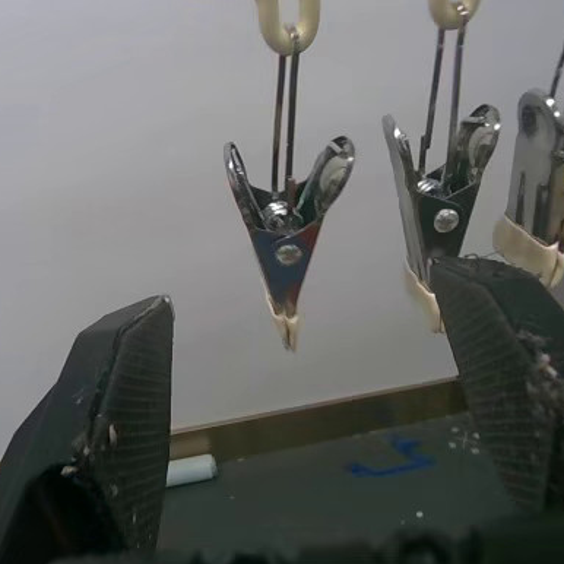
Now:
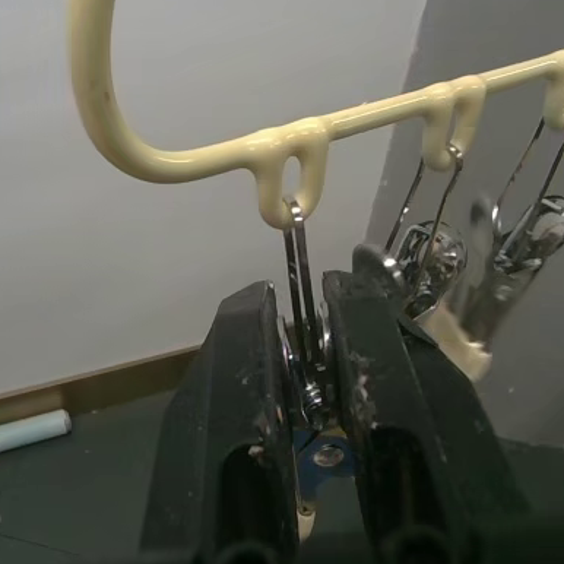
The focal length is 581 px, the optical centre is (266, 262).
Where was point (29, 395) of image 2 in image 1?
[179, 437]
